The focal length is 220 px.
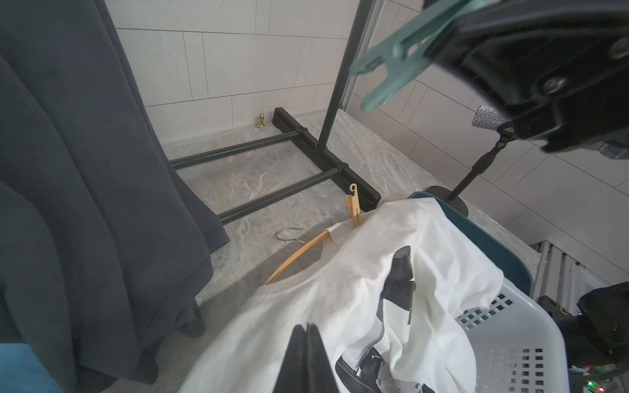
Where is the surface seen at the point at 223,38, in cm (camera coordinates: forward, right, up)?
(45.3, -17.0, 32.3)

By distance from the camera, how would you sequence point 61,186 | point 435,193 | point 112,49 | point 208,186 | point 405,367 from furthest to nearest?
point 435,193 > point 208,186 > point 405,367 > point 112,49 > point 61,186

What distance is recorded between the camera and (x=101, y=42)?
185mm

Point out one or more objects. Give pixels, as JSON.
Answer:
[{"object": "mint green clothespin", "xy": [391, 58]}, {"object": "wooden hanger", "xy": [299, 251]}, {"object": "yellow clothespin", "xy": [353, 207]}]

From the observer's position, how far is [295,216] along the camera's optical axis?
1.419 ft

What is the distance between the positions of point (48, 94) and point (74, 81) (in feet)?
0.068

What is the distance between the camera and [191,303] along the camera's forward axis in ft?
0.869

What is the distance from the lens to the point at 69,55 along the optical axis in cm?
16.8

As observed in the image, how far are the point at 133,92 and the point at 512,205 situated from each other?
837 millimetres

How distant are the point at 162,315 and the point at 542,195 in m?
0.824

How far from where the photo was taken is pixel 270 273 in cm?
34.7

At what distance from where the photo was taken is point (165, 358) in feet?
0.834

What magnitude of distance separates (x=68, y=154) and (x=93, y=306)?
130mm

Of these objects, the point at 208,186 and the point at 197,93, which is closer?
the point at 208,186

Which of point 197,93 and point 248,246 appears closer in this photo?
point 248,246

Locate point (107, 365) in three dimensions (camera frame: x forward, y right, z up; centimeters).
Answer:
(20.6, -18.7, -14.1)

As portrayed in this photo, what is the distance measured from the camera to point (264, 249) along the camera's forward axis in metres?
0.372

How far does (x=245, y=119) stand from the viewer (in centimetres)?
60.6
